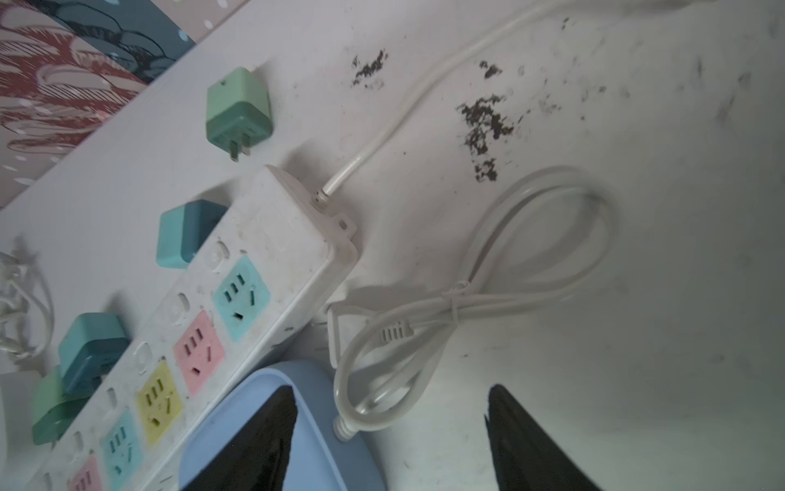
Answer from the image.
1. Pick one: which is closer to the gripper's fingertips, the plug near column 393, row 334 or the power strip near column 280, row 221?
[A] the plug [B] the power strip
[A]
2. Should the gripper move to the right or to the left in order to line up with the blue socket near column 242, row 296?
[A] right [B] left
[B]
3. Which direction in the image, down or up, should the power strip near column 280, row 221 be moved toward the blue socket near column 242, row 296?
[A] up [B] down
[B]
